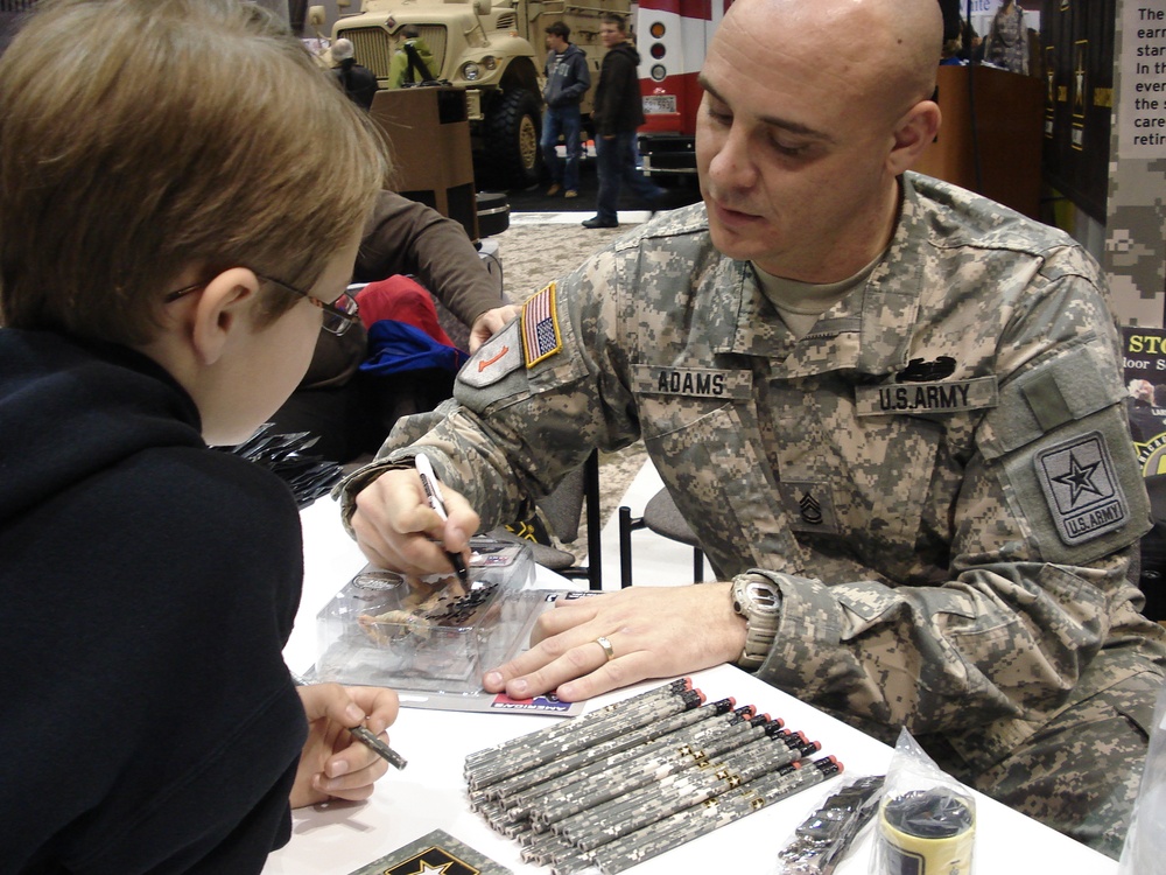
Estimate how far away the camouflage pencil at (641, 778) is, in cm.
103.6
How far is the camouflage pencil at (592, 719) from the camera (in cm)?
113.6
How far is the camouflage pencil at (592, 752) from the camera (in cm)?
108.1
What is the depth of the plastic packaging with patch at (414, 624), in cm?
132.2
